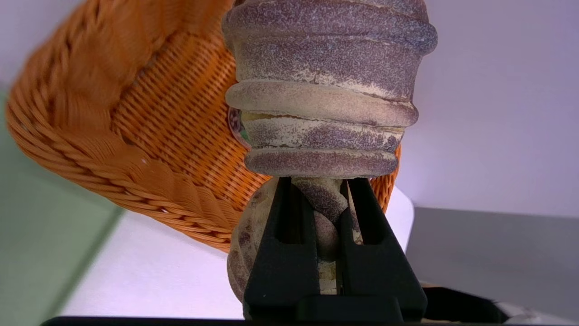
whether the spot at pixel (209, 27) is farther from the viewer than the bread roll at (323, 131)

Yes.

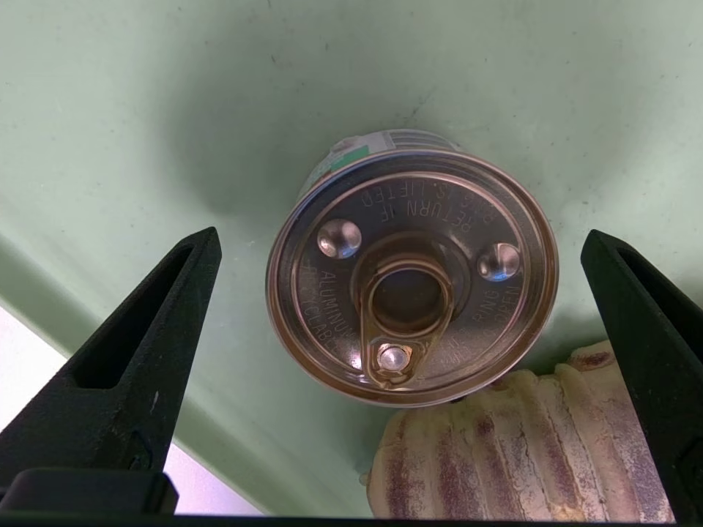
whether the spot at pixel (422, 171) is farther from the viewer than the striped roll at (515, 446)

No.

